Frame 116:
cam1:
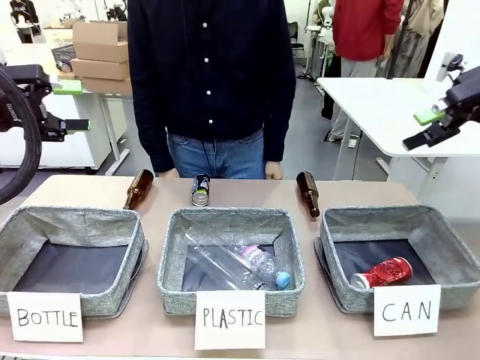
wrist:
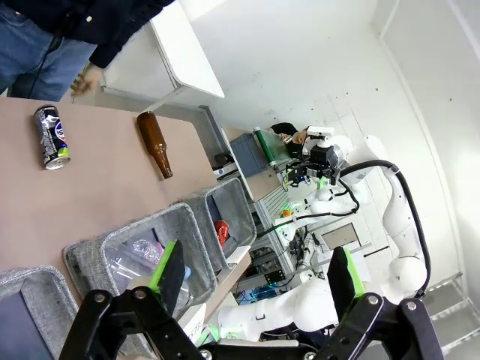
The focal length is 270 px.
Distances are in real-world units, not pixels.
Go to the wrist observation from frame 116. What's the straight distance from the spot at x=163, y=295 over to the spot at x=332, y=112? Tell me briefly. Looks like 8.6 feet.
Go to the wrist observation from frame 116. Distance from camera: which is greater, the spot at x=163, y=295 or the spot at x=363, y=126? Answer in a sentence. That would be the spot at x=363, y=126.
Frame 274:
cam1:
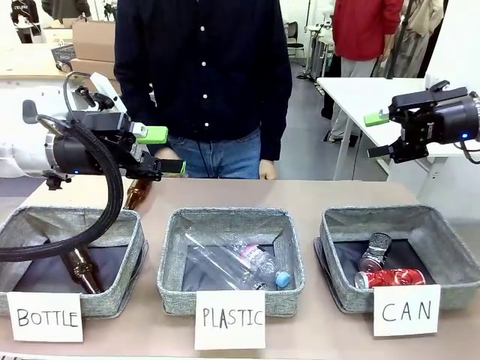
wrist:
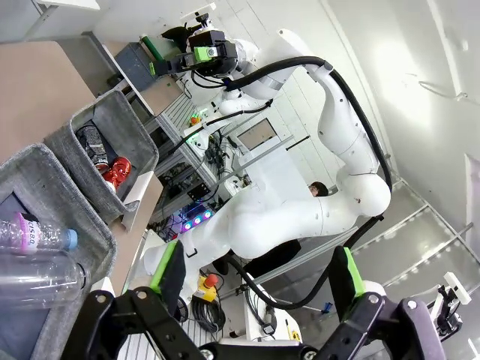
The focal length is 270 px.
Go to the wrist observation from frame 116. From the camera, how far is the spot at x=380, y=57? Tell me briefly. 7.2 feet.
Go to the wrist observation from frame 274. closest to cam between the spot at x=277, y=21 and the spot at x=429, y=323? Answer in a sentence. The spot at x=429, y=323 is nearer the lens.
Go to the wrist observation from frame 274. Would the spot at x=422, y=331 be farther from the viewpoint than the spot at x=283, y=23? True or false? false
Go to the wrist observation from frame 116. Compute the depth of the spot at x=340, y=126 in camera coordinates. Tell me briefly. About 7.8 feet from the camera.
